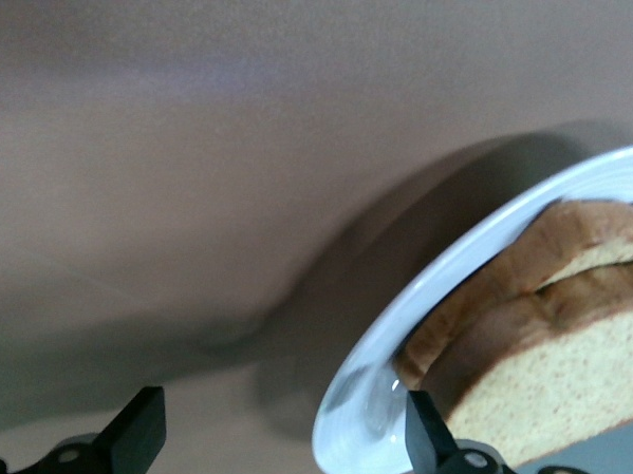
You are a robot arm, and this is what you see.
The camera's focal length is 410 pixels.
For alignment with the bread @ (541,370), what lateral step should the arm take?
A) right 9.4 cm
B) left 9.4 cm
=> A)
